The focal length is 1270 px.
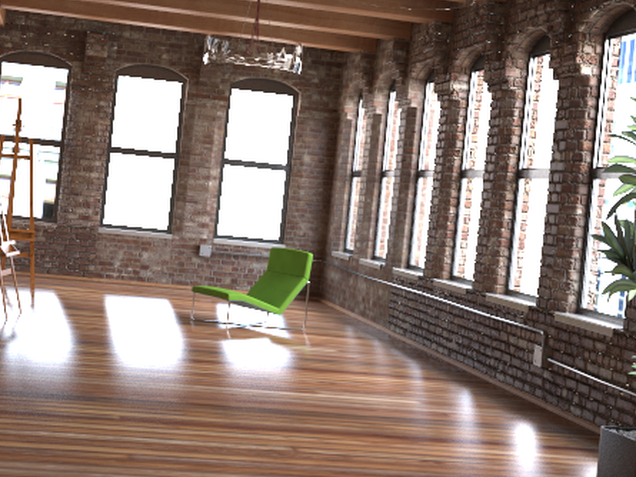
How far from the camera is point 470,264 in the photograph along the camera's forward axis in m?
11.5

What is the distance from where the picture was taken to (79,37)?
16.0 m

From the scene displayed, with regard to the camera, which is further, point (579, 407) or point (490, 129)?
point (490, 129)

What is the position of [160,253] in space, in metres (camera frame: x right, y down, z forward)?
(-2.03, 0.19, 16.36)

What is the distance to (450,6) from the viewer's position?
621 centimetres

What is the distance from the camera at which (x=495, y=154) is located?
34.8 ft

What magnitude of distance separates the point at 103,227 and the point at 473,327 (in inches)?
274

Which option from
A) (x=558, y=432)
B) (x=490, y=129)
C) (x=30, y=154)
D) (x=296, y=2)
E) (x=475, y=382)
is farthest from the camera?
(x=30, y=154)

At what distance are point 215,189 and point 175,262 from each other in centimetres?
108

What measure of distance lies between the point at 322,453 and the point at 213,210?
33.1 feet

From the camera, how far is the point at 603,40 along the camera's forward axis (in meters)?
9.05

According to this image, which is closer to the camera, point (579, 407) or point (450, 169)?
point (579, 407)

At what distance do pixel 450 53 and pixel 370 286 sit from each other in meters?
3.32

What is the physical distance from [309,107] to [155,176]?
2.21 meters

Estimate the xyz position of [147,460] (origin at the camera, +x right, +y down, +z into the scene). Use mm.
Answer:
(-805, 1049, 6021)

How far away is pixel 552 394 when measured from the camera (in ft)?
29.6

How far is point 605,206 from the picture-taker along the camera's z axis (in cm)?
882

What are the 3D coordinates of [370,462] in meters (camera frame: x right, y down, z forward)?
(0.27, 1.14, 6.53)

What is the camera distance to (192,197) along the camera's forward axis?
53.8 feet

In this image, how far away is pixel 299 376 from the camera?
9.41 meters

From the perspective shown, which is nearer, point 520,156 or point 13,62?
point 520,156

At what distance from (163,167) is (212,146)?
70 centimetres

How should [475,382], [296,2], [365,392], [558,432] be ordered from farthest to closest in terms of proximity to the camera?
[296,2] → [475,382] → [365,392] → [558,432]
